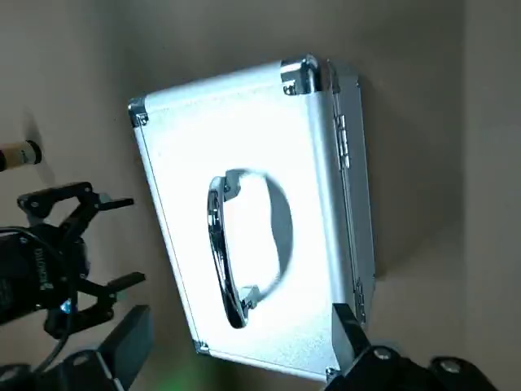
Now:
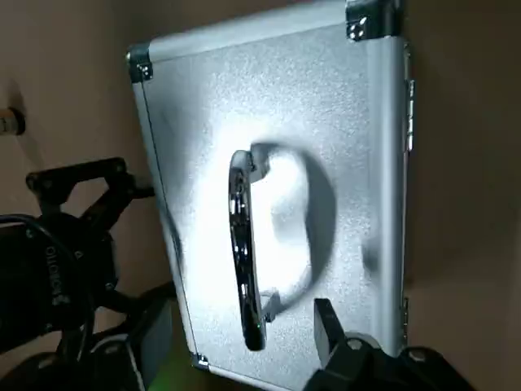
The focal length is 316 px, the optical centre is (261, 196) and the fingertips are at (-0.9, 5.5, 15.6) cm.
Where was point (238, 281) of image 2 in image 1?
[218, 278]
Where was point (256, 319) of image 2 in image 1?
[235, 305]
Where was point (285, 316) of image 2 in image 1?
[264, 303]
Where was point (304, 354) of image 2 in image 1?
[283, 333]
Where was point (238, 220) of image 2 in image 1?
[214, 230]
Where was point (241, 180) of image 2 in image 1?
[216, 199]
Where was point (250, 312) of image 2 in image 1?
[230, 300]
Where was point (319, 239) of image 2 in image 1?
[283, 243]
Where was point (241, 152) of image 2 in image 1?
[217, 178]
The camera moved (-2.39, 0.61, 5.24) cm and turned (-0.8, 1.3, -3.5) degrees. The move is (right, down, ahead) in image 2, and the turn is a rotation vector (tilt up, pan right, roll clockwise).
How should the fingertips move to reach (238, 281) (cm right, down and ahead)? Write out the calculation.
Match in image 1: (218, 278)
Lens distortion: small
Corrected for the turn = (218, 278) rotated by (0.8, -1.3, 3.5) degrees = (206, 271)
Shift in x = 206 - 238 = -32 px
Pixels from centre = 206 - 261 = -55 px
Depth = (focal length * move right - pixels from centre * move ahead) / shift = (316 * (-2.39) - (-55) * 5.24) / (-32) = (-755.24 - (-288.2)) / (-32) = -467.04 / (-32) = 14.6 cm
Right of the camera = (x - centre x) * depth / focal length = (238 - 261) * 14.6 / 316 = -1.1 cm
Down from the camera = (y - centre y) * depth / focal length = (281 - 196) * 14.6 / 316 = 3.9 cm
From the fingertips = (right, down, depth) - fingertips = (-1.1, 3.9, 14.6) - (-0.9, 5.5, 15.6) = (-0.2, -1.6, -1.0) cm
If I closed now, would that point be between the fingertips? maybe
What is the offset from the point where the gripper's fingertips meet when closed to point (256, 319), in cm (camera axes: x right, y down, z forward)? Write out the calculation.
Match in image 1: (235, 305)
Lens distortion: small
Corrected for the turn = (235, 305) rotated by (0.8, -1.3, 3.5) degrees = (221, 298)
Shift in x = 221 - 256 = -35 px
Pixels from centre = 221 - 261 = -40 px
Depth = (focal length * move right - pixels from centre * move ahead) / shift = (316 * (-2.39) - (-40) * 5.24) / (-35) = (-755.24 - (-209.6)) / (-35) = -545.64 / (-35) = 15.6 cm
Right of the camera = (x - centre x) * depth / focal length = (256 - 261) * 15.6 / 316 = -0.2 cm
Down from the camera = (y - centre y) * depth / focal length = (319 - 196) * 15.6 / 316 = 6.1 cm
From the fingertips = (right, down, depth) - fingertips = (-0.2, 6.1, 15.6) - (-0.9, 5.5, 15.6) = (0.7, 0.6, 0.0) cm
If I closed now, would that point be between the fingertips? yes
